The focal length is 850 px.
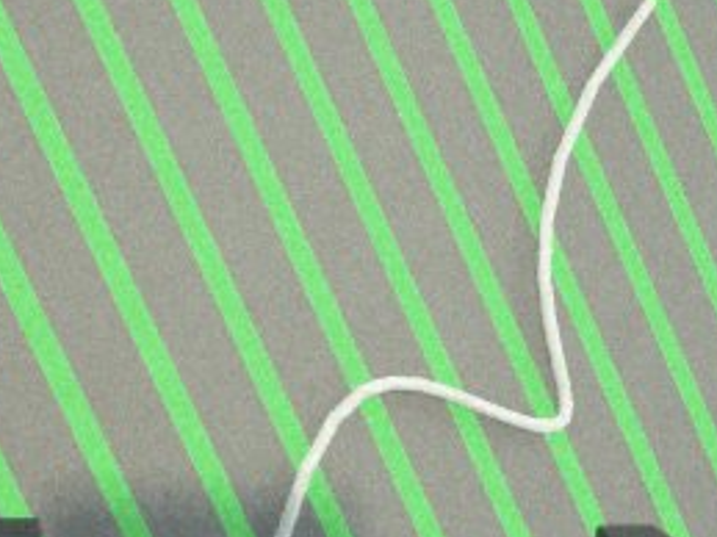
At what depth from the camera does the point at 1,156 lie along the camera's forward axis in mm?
214

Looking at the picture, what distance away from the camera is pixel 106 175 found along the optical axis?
223 millimetres

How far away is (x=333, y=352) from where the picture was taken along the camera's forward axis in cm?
23.8

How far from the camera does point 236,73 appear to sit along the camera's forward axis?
0.240m

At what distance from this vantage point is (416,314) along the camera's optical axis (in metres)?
0.249

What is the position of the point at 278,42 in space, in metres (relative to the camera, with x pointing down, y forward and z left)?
(-0.063, 0.245, 0.023)

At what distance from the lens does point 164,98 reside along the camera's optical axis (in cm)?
23.1

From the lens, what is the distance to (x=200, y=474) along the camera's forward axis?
22.1cm

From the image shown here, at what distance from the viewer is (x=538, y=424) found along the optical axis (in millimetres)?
254

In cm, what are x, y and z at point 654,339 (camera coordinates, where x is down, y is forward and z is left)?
(2.2, 27.7, -9.1)

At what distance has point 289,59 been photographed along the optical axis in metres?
0.246
